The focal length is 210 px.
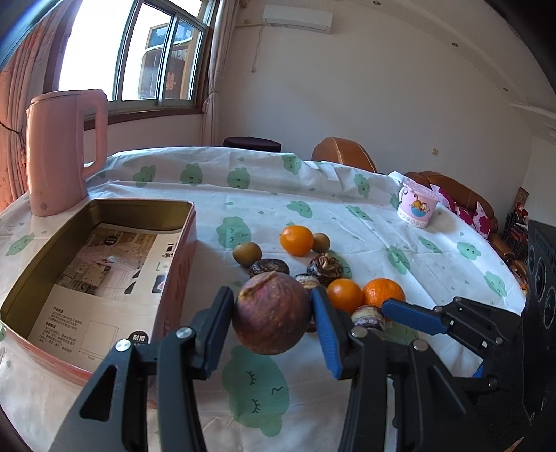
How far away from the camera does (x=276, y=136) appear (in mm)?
2314

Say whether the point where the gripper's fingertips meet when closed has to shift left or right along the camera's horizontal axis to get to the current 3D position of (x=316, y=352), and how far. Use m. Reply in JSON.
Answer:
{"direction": "right", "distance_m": 0.035}

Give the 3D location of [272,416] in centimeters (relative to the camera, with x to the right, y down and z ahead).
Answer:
(0.0, 11.2, 9.9)

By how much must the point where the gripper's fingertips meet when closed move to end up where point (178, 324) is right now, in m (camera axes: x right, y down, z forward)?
(-0.072, 0.032, 0.013)

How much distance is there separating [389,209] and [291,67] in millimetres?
2339

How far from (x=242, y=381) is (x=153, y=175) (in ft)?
1.248

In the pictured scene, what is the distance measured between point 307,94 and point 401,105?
3.907 feet

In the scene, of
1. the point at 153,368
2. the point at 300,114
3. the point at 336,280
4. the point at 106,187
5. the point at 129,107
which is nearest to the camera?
the point at 153,368

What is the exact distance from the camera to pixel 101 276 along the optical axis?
160 millimetres

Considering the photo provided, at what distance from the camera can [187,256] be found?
0.186 metres

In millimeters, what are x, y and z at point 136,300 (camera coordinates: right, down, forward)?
(-118, 54, 152)

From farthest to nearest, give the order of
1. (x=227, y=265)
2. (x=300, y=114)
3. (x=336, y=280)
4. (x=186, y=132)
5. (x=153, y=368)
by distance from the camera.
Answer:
(x=300, y=114) → (x=186, y=132) → (x=227, y=265) → (x=336, y=280) → (x=153, y=368)

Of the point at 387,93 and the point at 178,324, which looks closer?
the point at 178,324

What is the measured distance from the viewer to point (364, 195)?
457 millimetres

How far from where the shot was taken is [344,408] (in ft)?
0.345

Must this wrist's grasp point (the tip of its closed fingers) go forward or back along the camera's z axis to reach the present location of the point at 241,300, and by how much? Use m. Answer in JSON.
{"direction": "back", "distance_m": 0.025}

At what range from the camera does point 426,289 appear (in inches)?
8.89

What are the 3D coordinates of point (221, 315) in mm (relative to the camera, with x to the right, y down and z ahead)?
(-24, 36, 93)

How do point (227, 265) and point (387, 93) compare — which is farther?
point (387, 93)

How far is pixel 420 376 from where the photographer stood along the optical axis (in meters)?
0.047

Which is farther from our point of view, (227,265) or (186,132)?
(186,132)

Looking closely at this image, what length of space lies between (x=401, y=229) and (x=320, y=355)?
0.344m

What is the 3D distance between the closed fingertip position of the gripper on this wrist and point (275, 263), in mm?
69

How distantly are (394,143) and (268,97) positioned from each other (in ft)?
5.364

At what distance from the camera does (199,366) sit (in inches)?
2.53

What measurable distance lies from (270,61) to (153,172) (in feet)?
7.946

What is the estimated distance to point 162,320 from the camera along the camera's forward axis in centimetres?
10.8
